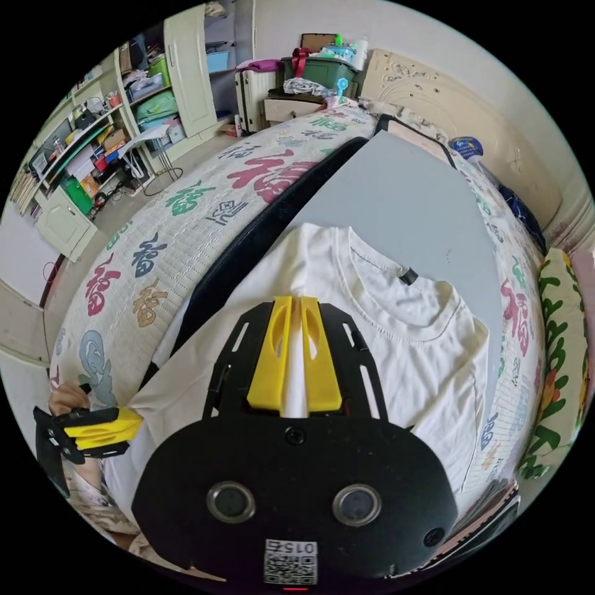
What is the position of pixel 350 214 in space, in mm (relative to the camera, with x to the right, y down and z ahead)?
(118, -201, 354)

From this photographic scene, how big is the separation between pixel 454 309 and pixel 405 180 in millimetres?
475

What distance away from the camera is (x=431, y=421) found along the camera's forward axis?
0.665 feet

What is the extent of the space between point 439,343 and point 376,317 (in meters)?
0.137

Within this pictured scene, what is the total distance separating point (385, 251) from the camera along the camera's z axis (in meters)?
0.323

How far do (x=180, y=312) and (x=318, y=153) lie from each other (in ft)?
2.201

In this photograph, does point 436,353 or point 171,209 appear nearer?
point 436,353

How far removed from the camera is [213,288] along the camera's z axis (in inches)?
11.15

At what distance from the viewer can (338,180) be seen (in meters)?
0.405

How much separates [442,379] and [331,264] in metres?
0.291

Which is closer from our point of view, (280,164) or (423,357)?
(423,357)

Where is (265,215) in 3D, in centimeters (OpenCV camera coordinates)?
(-6.9, -19.1, 34.4)

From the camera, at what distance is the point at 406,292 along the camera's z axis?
11.26 inches

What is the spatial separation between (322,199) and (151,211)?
0.520 m

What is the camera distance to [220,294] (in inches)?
11.05

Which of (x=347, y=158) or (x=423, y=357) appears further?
(x=347, y=158)

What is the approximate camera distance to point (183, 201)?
394mm

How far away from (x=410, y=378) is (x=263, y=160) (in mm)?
719

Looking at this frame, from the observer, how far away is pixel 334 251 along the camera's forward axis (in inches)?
12.09

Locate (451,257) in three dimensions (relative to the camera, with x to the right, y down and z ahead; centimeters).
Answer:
(39.6, -12.0, 33.7)

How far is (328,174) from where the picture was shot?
1.384ft
